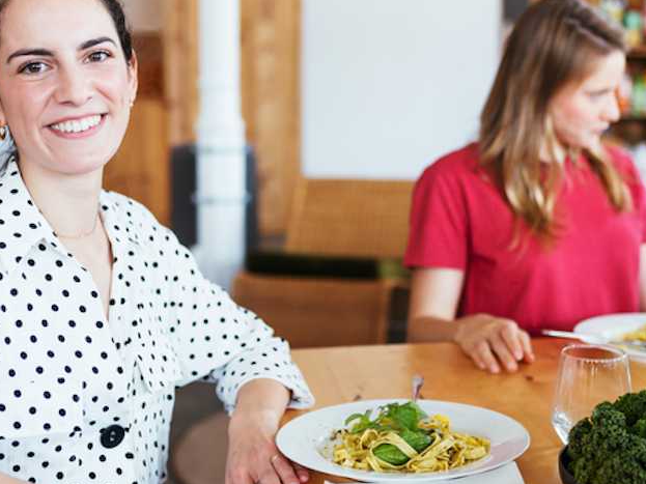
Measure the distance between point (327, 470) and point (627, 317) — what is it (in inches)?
35.9

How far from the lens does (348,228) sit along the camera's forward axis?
4053mm

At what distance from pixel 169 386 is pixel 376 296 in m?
1.69

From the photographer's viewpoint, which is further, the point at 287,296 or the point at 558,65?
the point at 287,296

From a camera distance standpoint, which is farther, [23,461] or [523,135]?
[523,135]

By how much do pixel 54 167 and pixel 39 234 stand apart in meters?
0.10

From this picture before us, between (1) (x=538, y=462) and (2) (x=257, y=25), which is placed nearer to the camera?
(1) (x=538, y=462)

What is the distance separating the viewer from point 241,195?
544 cm

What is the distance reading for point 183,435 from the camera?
3813mm

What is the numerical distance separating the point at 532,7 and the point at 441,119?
6143mm

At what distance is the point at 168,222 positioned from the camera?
684cm

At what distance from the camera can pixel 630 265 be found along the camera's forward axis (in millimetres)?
2222

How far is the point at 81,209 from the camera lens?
1.39m

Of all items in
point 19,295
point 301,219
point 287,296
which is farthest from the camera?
point 301,219

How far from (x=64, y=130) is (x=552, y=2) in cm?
119

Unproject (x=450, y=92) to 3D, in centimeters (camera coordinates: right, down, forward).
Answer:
(98, -115, 825)

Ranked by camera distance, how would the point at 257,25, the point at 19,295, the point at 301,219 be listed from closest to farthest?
1. the point at 19,295
2. the point at 301,219
3. the point at 257,25

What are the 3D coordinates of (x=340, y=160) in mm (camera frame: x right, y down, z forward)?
(136, -624, 8164)

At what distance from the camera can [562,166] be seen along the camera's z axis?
2174 millimetres

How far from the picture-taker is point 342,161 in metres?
8.16

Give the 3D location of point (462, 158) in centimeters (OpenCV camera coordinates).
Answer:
(29, -17, 221)

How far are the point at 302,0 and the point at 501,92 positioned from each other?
5.90 m

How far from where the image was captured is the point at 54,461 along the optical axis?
4.07ft
